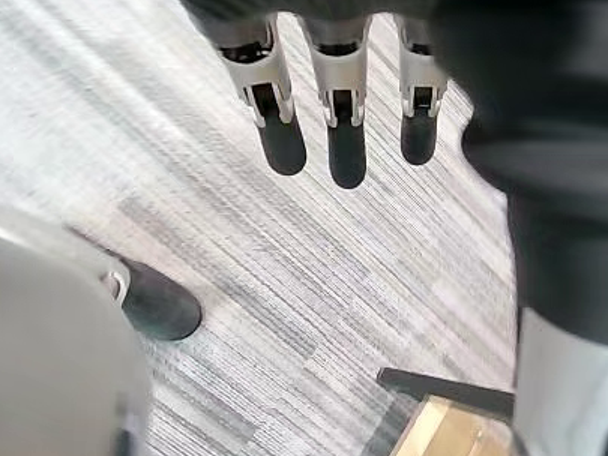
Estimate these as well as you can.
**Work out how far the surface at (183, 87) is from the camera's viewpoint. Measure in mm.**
600

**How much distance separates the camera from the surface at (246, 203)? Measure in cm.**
59.8

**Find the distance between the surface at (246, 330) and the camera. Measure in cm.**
57.0

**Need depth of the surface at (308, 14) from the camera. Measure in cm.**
8.2

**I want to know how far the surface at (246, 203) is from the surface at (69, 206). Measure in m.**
0.192

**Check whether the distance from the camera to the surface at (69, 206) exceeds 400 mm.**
Yes

